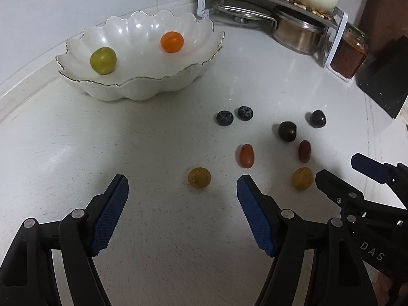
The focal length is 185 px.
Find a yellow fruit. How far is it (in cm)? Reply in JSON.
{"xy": [199, 178], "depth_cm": 17.8}
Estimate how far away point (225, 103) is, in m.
0.267
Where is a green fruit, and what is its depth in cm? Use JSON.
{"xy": [103, 60], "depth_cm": 27.3}
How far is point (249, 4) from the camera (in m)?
0.502
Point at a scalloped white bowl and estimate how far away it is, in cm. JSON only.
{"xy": [202, 66], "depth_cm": 22.9}
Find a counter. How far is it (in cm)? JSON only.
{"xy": [154, 240], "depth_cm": 15.4}
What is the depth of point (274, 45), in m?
0.411
